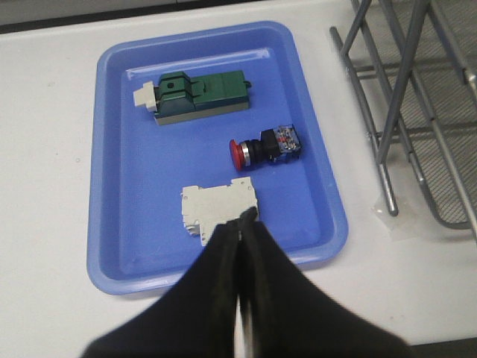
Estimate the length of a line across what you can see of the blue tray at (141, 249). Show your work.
Real size: about 25.8 cm
Edge pixels: (91, 173), (319, 135)
Apparent size = sqrt((319 - 91)^2 + (173 - 135)^2) = 231 px
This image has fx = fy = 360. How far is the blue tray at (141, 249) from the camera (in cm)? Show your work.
Depth = focal length * real size / apparent size = 360 * 25.8 / 231 = 40.2 cm
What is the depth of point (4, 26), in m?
0.567
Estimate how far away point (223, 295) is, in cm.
7.7
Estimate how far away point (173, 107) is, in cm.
43.5
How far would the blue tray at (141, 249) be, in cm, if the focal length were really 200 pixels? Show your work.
Depth = focal length * real size / apparent size = 200 * 25.8 / 231 = 22.3 cm
